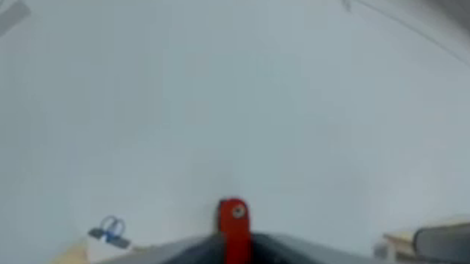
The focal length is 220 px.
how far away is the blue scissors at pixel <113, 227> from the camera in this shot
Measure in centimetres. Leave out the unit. 67.0
